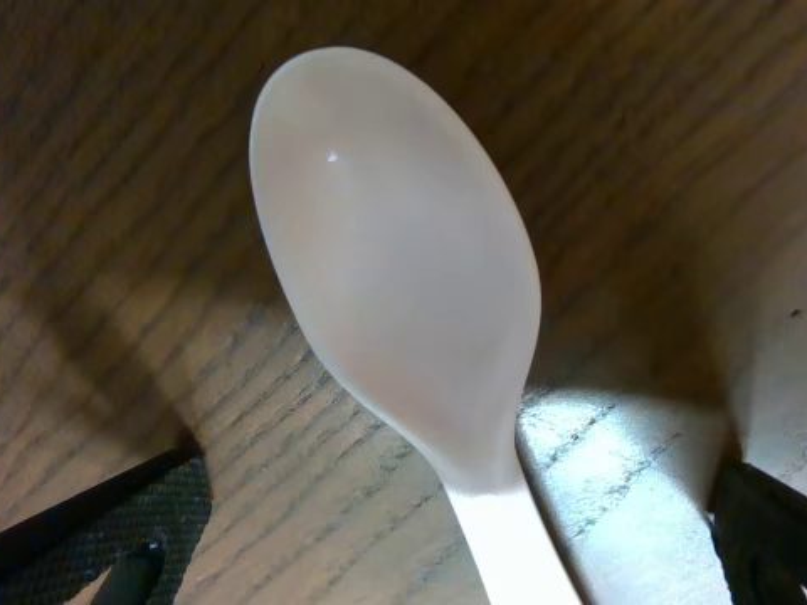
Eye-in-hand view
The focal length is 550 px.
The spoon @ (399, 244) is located 4.9 centimetres from the end effector's fingertips.
